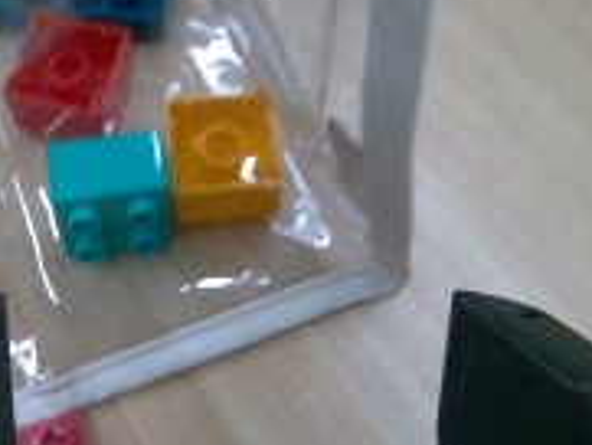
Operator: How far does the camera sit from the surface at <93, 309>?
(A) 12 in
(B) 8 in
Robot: (B) 8 in
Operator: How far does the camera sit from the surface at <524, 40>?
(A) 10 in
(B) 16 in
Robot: (A) 10 in
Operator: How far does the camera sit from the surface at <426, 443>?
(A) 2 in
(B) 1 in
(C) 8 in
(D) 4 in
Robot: (C) 8 in
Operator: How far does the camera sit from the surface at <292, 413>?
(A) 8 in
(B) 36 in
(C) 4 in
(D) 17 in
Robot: (A) 8 in
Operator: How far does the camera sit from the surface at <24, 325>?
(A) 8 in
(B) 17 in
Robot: (A) 8 in
